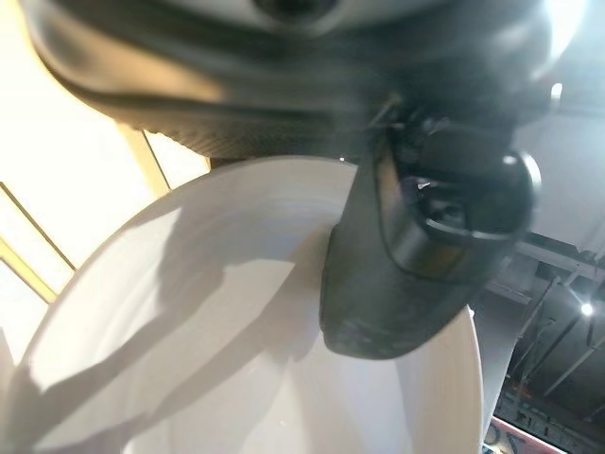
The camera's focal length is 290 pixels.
Estimate the distance from the camera to point 117,25. Answer in cm. Return JSON.
=> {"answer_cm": 6}
How much larger is the depth of point 440,430 than that of point 314,180 in cm? Return JSON.
=> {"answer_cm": 4}
Depth estimate for point 421,425, please. Answer in cm. Return JSON.
=> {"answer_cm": 13}
